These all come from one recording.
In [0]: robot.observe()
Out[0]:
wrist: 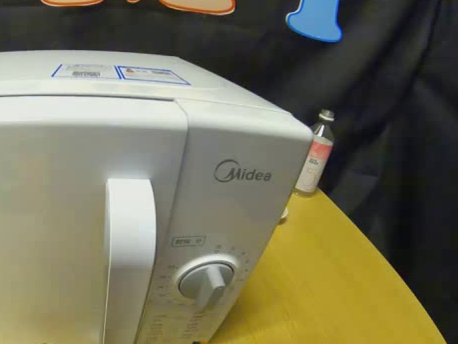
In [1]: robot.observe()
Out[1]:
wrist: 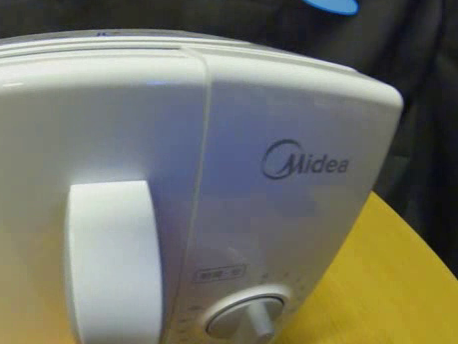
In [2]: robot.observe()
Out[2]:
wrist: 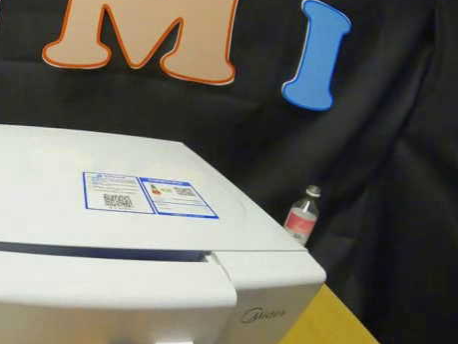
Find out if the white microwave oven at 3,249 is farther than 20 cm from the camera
nope
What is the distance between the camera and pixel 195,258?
15.0 cm
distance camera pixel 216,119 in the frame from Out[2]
61.9 cm
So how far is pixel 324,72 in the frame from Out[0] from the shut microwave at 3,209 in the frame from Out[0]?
68.3 cm
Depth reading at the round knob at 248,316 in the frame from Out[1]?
11.6 cm
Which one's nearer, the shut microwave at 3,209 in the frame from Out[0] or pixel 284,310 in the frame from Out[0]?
the shut microwave at 3,209 in the frame from Out[0]
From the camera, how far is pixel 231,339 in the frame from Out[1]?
13.4 cm
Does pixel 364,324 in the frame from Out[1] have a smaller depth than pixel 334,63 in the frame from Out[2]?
yep
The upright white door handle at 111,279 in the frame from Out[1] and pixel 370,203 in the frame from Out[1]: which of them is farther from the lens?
pixel 370,203 in the frame from Out[1]
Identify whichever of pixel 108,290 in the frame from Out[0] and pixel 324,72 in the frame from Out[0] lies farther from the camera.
pixel 324,72 in the frame from Out[0]
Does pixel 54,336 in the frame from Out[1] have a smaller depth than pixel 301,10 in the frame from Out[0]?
yep
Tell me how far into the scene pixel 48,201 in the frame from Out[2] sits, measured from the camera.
14.6 cm
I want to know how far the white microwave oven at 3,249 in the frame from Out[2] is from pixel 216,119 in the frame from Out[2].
54.2 cm
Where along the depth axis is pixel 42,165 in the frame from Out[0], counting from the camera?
11.5 cm
